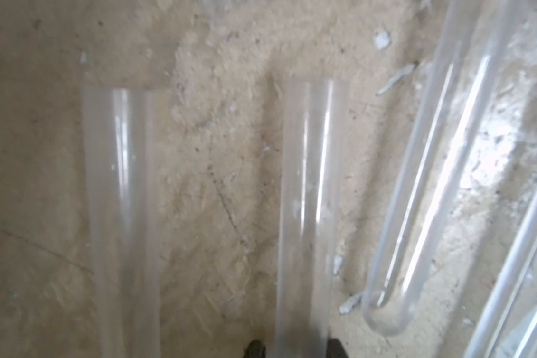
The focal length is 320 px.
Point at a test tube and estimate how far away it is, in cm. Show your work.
Pixel: (310, 276)
Endpoints: (277, 272), (332, 274)
Apparent size = sqrt((332 - 277)^2 + (274 - 272)^2) = 55 px
Physical size ≈ 1.6 cm
Distance from the camera = focal length * physical size / apparent size = 320 * 1.6 / 55 = 9.3 cm
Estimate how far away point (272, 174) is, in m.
0.086
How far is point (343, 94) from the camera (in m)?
0.082
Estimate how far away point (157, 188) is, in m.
0.087
